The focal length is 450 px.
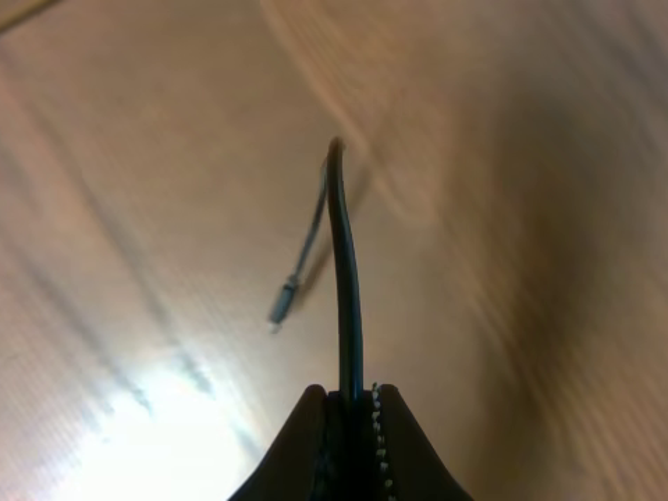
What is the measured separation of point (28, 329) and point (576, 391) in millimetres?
420

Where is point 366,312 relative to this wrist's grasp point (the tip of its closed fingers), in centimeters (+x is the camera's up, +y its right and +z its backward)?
(-1.4, 2.2, -25.2)

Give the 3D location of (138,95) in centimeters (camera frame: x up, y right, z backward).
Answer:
(12.1, -15.2, -35.7)

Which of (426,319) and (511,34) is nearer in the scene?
(426,319)

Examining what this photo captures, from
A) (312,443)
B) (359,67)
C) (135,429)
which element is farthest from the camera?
(359,67)

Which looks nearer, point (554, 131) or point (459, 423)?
point (459, 423)

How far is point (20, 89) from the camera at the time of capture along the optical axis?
35.4cm

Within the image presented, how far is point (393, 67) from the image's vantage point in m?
0.365

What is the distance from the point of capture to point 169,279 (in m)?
0.345

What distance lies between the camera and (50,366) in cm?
33.8

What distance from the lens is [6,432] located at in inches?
13.12

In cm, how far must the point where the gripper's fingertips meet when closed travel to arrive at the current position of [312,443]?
2.7

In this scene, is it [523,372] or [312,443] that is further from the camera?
[523,372]

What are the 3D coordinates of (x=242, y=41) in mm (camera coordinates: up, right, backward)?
(167, -72, -363)

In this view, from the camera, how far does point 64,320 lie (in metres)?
0.341

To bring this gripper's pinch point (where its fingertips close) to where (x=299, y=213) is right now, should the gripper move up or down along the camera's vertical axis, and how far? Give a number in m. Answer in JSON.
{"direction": "up", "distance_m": 0.062}

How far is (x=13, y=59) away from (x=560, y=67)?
17.21 inches

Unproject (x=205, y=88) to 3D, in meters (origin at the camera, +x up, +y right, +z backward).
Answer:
(0.127, -0.101, -0.359)

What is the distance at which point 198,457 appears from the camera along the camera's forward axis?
33.5 centimetres

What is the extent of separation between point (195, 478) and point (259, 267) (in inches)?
6.33

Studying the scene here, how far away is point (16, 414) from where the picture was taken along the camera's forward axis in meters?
0.335

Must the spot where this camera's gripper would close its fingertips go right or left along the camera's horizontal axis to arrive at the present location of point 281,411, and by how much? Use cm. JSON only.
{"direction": "left", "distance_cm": 4.2}

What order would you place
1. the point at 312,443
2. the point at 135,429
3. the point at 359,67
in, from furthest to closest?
1. the point at 359,67
2. the point at 135,429
3. the point at 312,443

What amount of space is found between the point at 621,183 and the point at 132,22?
0.415 meters

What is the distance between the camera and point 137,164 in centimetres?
35.2

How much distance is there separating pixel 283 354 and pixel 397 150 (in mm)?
181

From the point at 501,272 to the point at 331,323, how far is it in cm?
14.0
